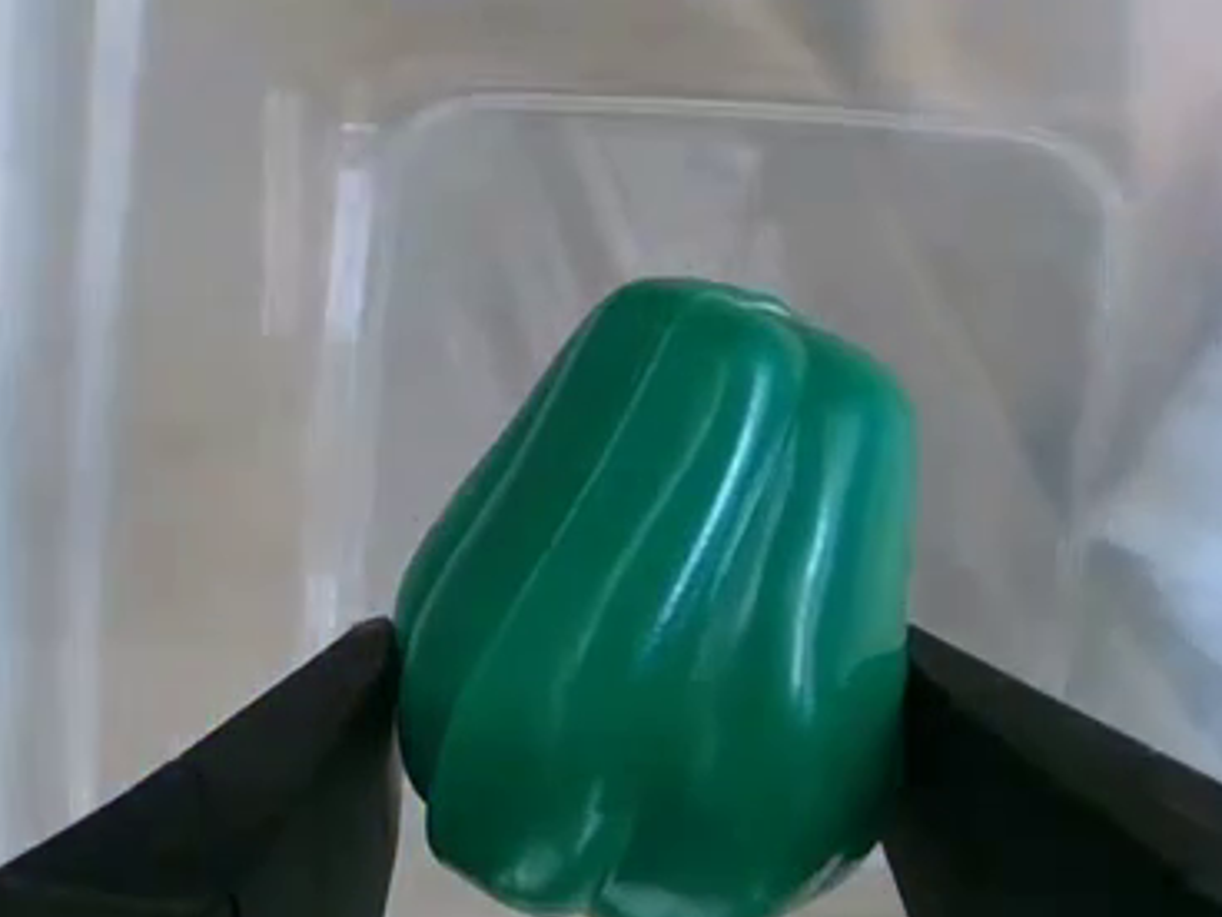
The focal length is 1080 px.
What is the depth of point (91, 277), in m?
0.19
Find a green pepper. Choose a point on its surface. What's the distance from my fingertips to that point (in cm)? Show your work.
Where the fingertips would meet: pixel (650, 669), depth ~ 10.9 cm
Green pepper: pixel (652, 593), depth ~ 8.6 cm
Ahead = object depth - fingertip depth = 8.6 - 10.9 = -2.3 cm
Right of the fingertips ~ -0.2 cm
Down from the fingertips ~ -1.0 cm
Straight-line distance = sqrt(ahead**2 + right**2 + down**2) = sqrt((-2.3)**2 + (-0.2)**2 + (-1.0)**2) = 2.5 cm
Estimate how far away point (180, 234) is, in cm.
19.1
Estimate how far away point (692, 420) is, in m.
0.09
